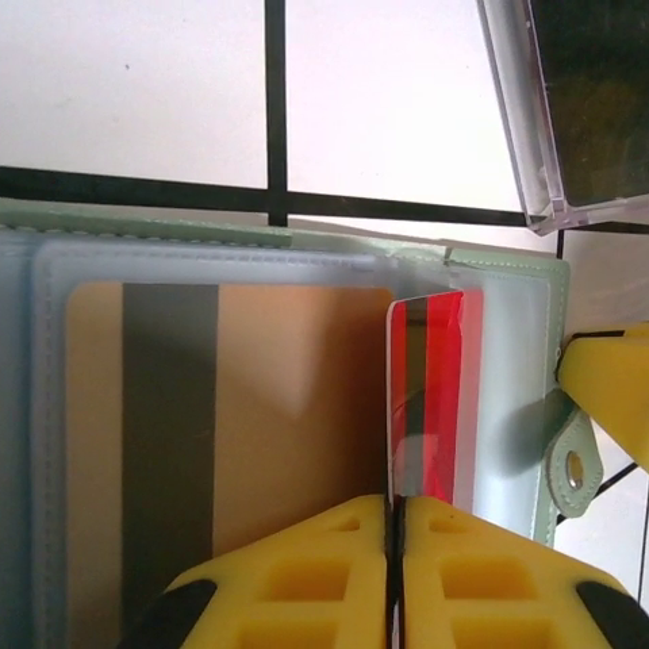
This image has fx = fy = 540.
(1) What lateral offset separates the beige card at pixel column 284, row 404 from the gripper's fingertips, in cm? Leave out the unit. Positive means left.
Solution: 1.8
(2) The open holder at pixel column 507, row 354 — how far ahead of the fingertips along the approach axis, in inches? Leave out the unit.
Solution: 2.2
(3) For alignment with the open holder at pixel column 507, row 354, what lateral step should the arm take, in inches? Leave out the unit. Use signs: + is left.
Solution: -1.2
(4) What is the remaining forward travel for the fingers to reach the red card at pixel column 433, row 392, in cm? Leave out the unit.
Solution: 2.5
